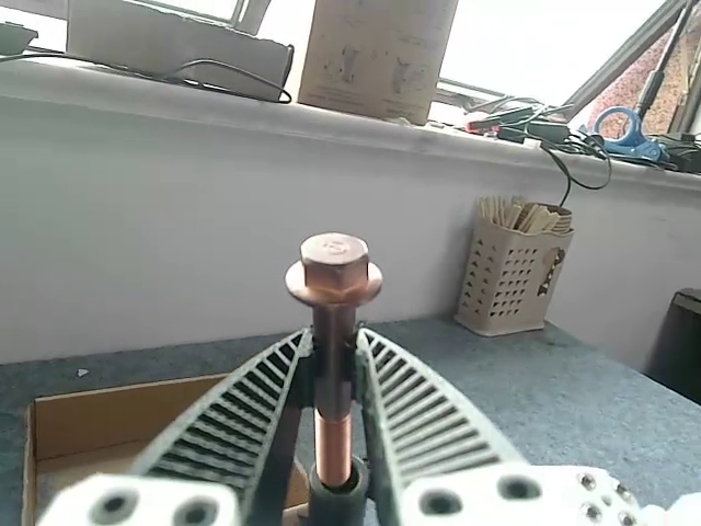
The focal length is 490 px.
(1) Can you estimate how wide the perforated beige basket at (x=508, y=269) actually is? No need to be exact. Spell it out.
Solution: fourteen centimetres
